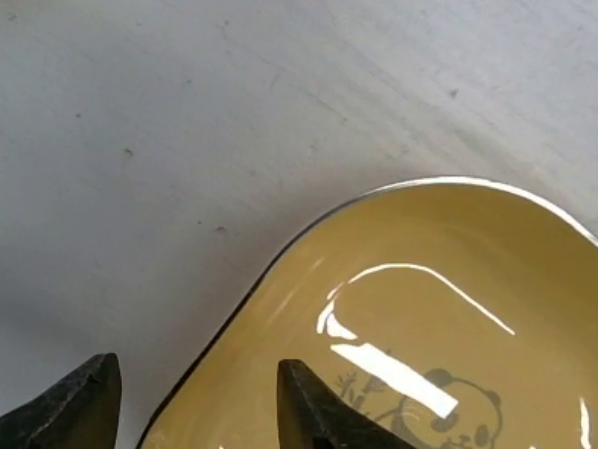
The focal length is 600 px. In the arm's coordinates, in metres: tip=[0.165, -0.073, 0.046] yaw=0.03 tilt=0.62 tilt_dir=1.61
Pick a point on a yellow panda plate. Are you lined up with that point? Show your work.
Yellow panda plate: pixel (457, 314)
Going straight down, the gripper lands at: (201, 329)
Offset right in the image ≈ 0.076 m
Offset up in the image ≈ 0.006 m
Image right, in the arm's axes = (cos(yaw), sin(yaw)) = (cos(0.03), sin(0.03)) = (1.000, 0.030)
Image up, in the arm's axes = (-sin(yaw), cos(yaw)) = (-0.030, 1.000)
Move = offset right × image right + offset up × image up = 0.076 × (1.000, 0.030) + 0.006 × (-0.030, 1.000) = (0.076, 0.008) m
Goal = tip + move = (0.165, -0.073) + (0.076, 0.008) = (0.241, -0.065) m
Length of the move = √(0.076² + 0.008²) = 0.076 m
Lined up (within 0.02 m)? 0.076 ≥ 0.02, so no
